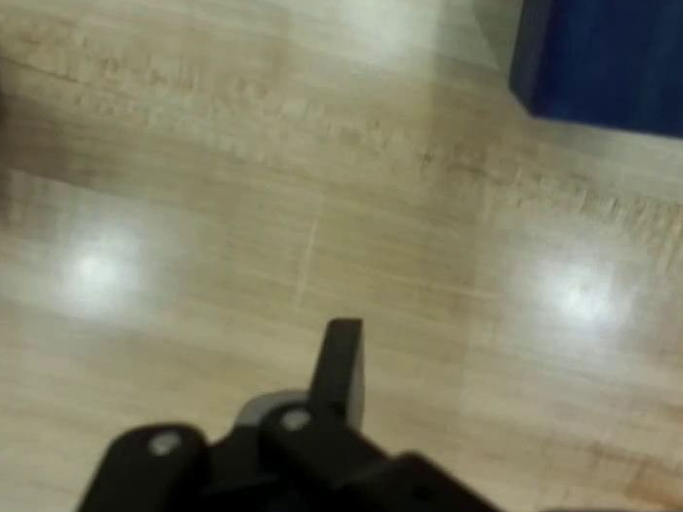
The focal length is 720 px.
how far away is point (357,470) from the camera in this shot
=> 3.7 inches
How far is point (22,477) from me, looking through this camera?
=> 12.6 inches
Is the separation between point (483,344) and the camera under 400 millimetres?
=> yes
